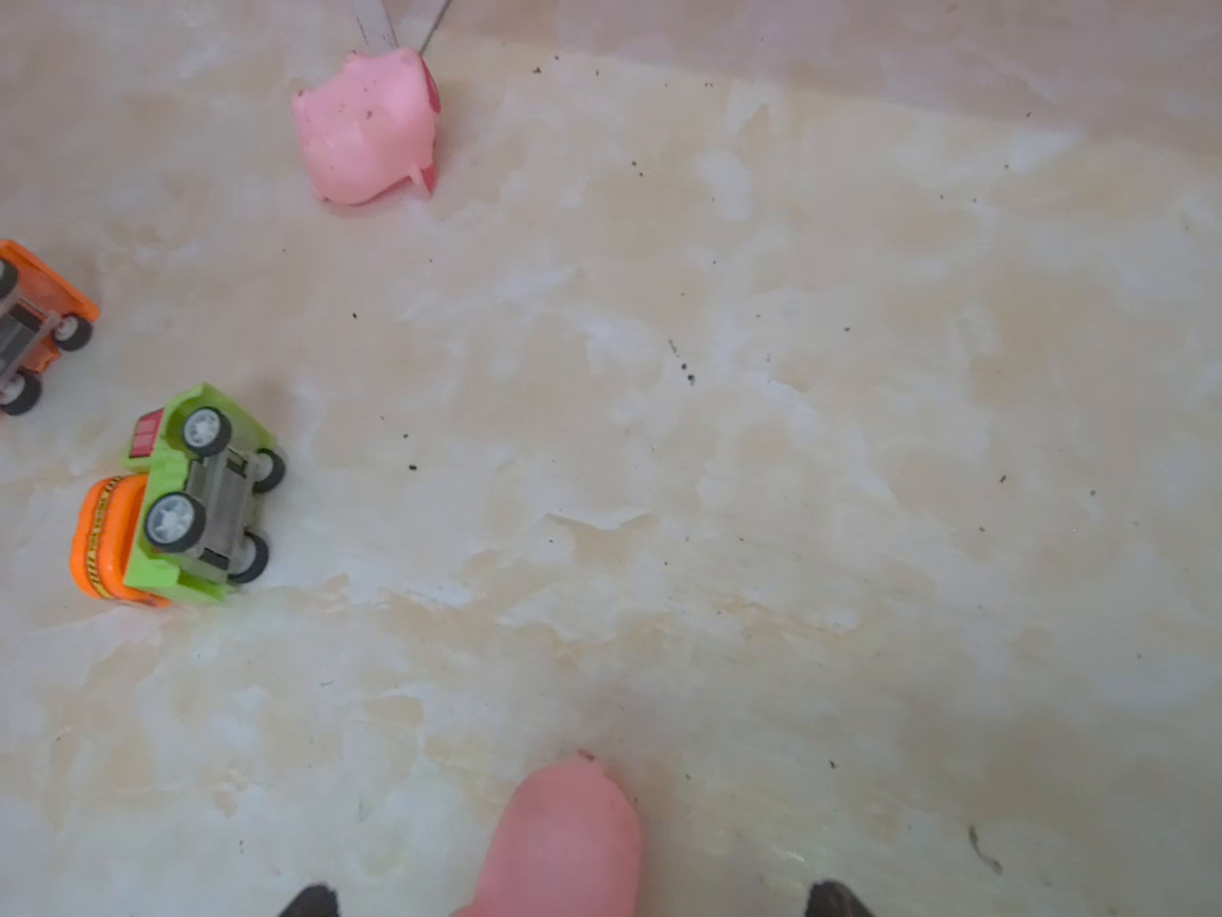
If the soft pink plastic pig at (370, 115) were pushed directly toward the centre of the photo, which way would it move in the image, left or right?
Right.
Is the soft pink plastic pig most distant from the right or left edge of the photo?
Right.
